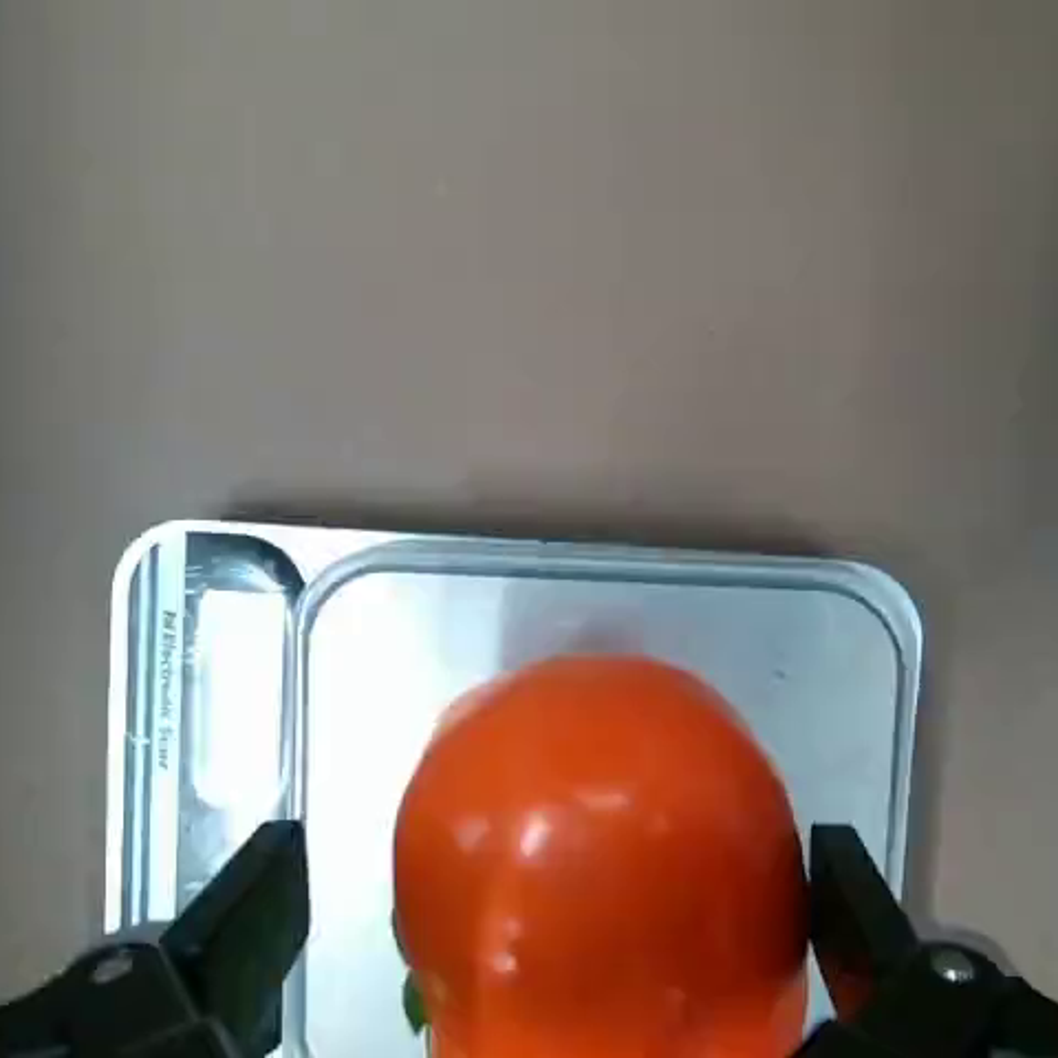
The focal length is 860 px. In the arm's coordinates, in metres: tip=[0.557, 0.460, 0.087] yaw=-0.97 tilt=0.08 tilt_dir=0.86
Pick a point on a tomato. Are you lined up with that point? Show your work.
Tomato: pixel (598, 847)
Going straight down, the gripper lands at: (564, 831)
Offset right in the image ≈ 0.008 m
Offset up in the image ≈ 0.010 m
Image right, in the arm's axes = (cos(yaw), sin(yaw)) = (cos(-0.97), sin(-0.97)) = (0.565, -0.825)
Image up, in the arm's axes = (-sin(yaw), cos(yaw)) = (0.825, 0.565)
Move = offset right × image right + offset up × image up = 0.008 × (0.565, -0.825) + 0.010 × (0.825, 0.565) = (0.013, -0.001) m
New position = tip + move = (0.557, 0.460) + (0.013, -0.001) = (0.570, 0.459) m
Distance to move = √(0.013² + (-0.001)²) = 0.013 m
Lined up (within 0.02 m)? 0.013 < 0.02, so yes
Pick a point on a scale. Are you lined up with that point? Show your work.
Scale: pixel (834, 662)
Going straight down, the gripper lands at: (564, 831)
Offset right in the image ≈ 0.062 m
Offset up in the image ≈ 0.021 m
Image right, in the arm's axes = (cos(yaw), sin(yaw)) = (cos(-0.97), sin(-0.97)) = (0.565, -0.825)
Image up, in the arm's axes = (-sin(yaw), cos(yaw)) = (0.825, 0.565)
Move = offset right × image right + offset up × image up = 0.062 × (0.565, -0.825) + 0.021 × (0.825, 0.565) = (0.052, -0.039) m
New position = tip + move = (0.557, 0.460) + (0.052, -0.039) = (0.609, 0.421) m
Distance to move = √(0.052² + (-0.039)²) = 0.065 m
Lined up (within 0.02 m)? 0.065 ≥ 0.02, so no
